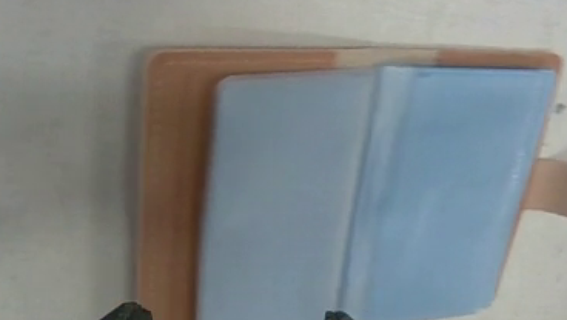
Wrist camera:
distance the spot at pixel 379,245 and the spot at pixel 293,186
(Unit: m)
I'd say 0.05 m.
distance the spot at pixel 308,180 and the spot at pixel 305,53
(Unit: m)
I'd say 0.04 m.
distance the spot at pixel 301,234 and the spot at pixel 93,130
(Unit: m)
I'd say 0.07 m.
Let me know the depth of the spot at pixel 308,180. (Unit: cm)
Close to 20 cm.
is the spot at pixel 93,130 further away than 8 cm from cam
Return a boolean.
true
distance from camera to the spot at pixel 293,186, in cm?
Around 20 cm.
